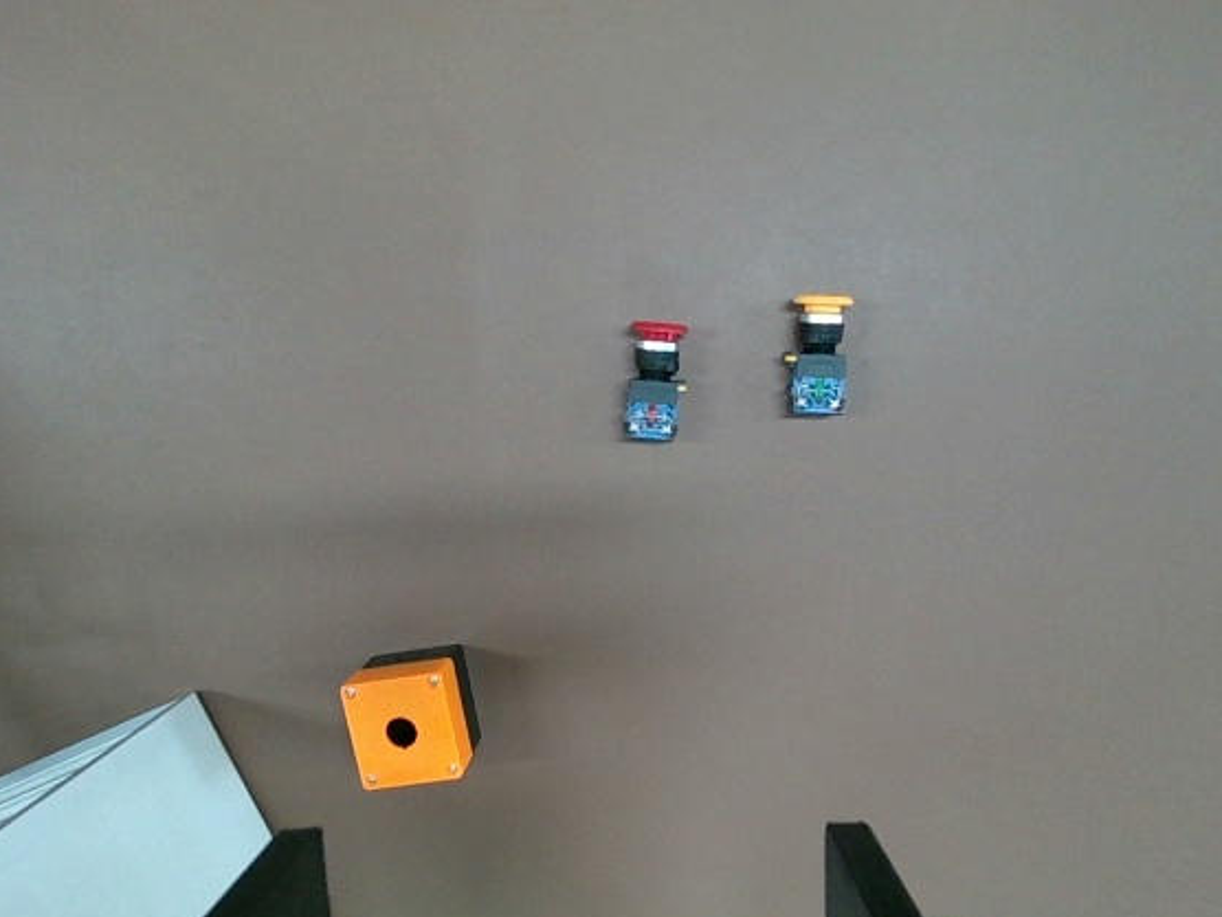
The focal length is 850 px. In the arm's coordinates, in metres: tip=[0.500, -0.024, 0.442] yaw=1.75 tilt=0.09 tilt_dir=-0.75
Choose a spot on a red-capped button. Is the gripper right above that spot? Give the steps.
Red-capped button: pixel (653, 330)
Going straight down, the gripper lands at: (655, 508)
Error right in the picture ≈ 0.001 m
Error up in the picture ≈ 0.122 m
Picture right, in the arm's axes = (cos(yaw), sin(yaw)) = (cos(1.75), sin(1.75)) = (-0.178, 0.984)
Picture up, in the arm's axes = (-sin(yaw), cos(yaw)) = (-0.984, -0.178)
Move = error right × picture right + error up × picture up = 0.001 × (-0.178, 0.984) + 0.122 × (-0.984, -0.178) = (-0.120, -0.021) m
Goal = tip + move = (0.500, -0.024) + (-0.120, -0.021) = (0.380, -0.045) m
Distance to move = √((-0.120)² + (-0.021)²) = 0.122 m
Lined up (within 0.02 m)? 0.122 ≥ 0.02, so no
